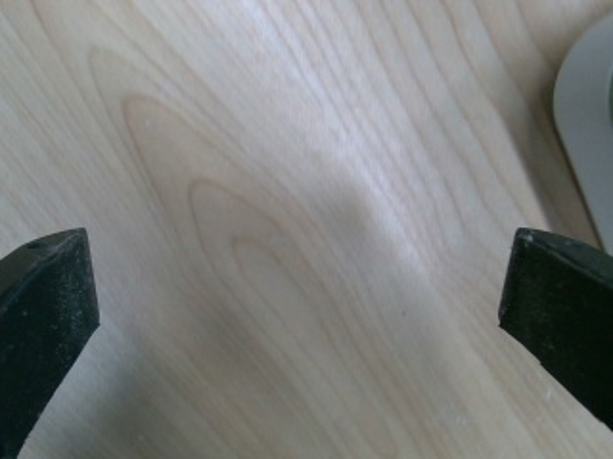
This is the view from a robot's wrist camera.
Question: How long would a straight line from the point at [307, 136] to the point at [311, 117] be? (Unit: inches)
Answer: 0.2 in

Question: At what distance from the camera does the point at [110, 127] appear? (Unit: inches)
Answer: 4.4 in

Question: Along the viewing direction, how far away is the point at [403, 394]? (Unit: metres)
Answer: 0.153 m

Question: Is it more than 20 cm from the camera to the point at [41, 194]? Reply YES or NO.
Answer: NO

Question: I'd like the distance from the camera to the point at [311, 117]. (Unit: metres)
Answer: 0.125 m

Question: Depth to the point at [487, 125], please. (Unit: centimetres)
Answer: 13.8 cm

